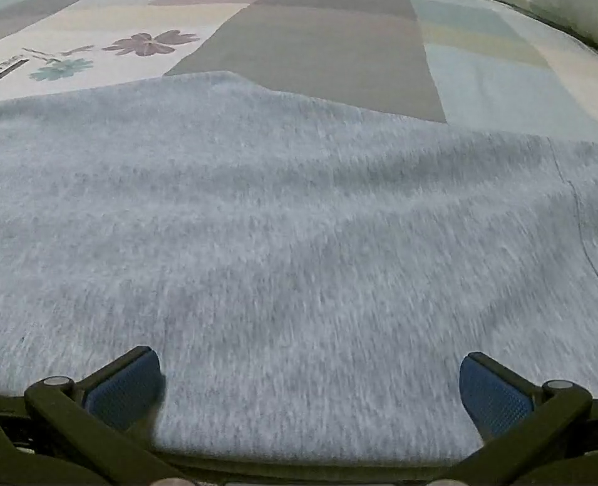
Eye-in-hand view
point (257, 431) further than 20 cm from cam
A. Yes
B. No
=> B
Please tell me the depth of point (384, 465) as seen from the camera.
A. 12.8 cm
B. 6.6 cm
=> A
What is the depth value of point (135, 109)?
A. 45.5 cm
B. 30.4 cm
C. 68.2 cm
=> B
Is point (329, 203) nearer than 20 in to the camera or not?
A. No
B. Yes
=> B
